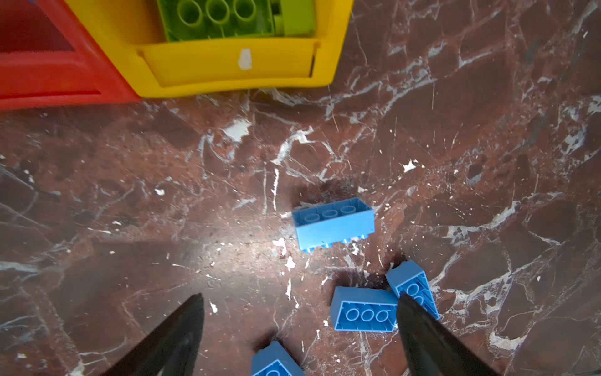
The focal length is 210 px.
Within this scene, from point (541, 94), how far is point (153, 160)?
0.353 meters

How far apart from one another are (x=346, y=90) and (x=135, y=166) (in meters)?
0.175

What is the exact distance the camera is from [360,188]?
0.196 metres

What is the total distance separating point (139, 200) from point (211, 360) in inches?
6.63

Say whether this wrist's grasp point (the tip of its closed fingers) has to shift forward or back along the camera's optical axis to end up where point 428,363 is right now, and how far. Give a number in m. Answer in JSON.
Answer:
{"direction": "back", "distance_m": 0.019}

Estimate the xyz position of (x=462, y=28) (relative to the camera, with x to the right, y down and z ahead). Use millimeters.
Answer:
(136, -123, 175)

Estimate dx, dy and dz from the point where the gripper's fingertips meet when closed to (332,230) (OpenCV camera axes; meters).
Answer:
(0.027, -0.019, 0.072)

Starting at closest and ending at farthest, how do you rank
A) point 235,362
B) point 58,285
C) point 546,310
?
point 58,285
point 235,362
point 546,310

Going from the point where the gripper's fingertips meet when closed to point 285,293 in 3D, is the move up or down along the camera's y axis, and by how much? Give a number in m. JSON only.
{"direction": "down", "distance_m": 0.048}

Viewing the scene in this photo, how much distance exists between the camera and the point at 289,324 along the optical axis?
0.726ft

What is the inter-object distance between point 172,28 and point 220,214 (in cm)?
12.4

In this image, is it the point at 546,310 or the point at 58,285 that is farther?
the point at 546,310

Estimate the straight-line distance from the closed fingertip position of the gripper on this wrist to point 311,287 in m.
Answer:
0.129

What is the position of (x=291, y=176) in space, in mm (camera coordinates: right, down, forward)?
(-7, -9, 183)

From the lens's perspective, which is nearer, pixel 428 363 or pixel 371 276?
pixel 428 363

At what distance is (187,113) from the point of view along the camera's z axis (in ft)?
0.520

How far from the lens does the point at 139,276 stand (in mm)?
184

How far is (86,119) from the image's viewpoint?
0.150m

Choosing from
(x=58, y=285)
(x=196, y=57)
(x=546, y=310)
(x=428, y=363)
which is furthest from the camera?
(x=546, y=310)

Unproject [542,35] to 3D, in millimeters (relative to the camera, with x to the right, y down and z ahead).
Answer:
(216, -126, 187)

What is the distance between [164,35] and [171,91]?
0.040 metres

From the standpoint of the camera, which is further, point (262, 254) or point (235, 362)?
point (235, 362)

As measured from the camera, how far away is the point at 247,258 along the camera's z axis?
19.5cm

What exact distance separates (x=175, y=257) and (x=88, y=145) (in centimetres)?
10.2

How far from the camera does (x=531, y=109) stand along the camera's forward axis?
203 mm

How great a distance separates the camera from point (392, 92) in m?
0.179

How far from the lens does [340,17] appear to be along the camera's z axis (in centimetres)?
10.7
